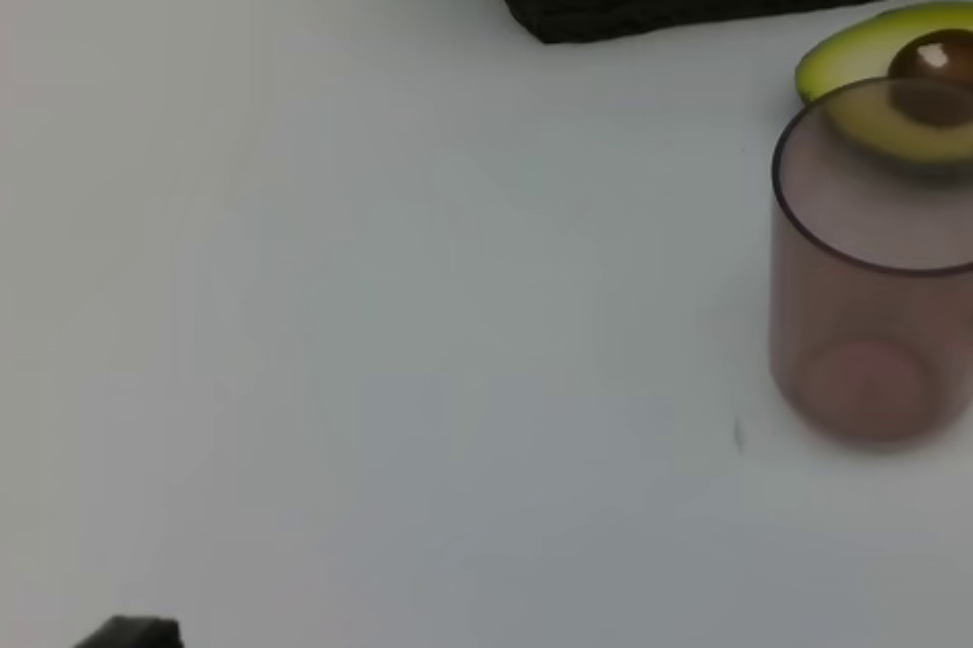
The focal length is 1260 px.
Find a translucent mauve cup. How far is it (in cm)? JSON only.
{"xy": [905, 292], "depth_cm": 30.3}
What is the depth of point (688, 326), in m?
0.402
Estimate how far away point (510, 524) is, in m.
0.364
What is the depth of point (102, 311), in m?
0.418
